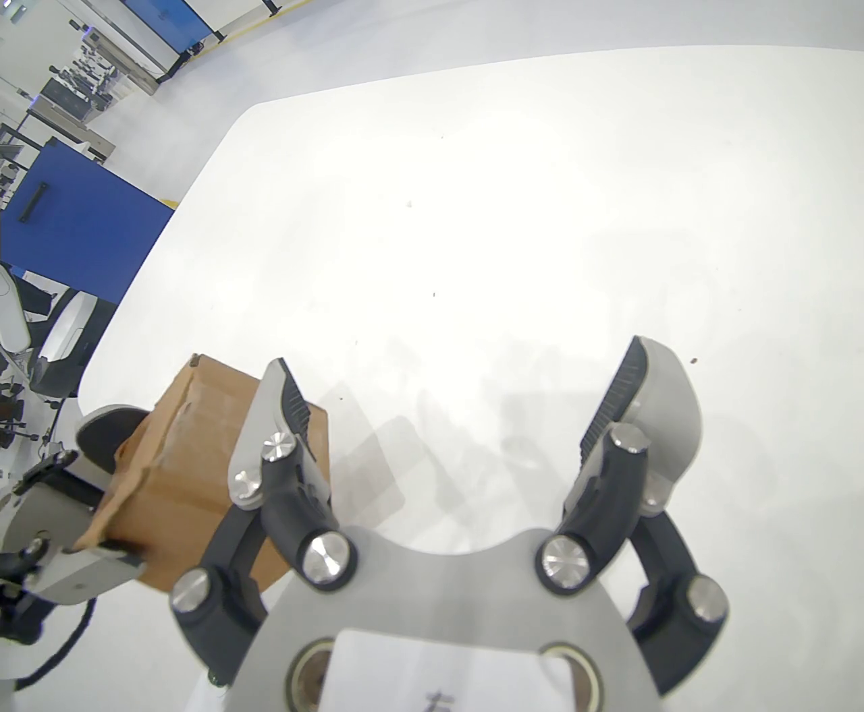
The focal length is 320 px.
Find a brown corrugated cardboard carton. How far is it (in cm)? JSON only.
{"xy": [166, 503], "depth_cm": 12.5}
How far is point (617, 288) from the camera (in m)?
0.201
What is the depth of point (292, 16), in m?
2.885
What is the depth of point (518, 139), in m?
0.275
